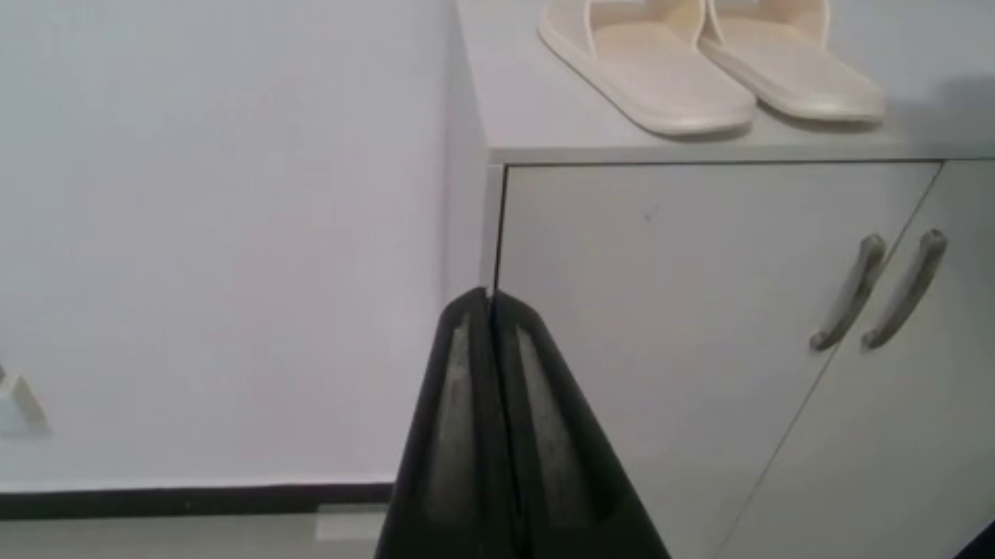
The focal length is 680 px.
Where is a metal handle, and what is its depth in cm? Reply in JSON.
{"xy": [933, 240], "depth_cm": 35.5}
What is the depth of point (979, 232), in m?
0.36
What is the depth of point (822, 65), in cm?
34.8
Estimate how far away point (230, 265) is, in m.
0.65
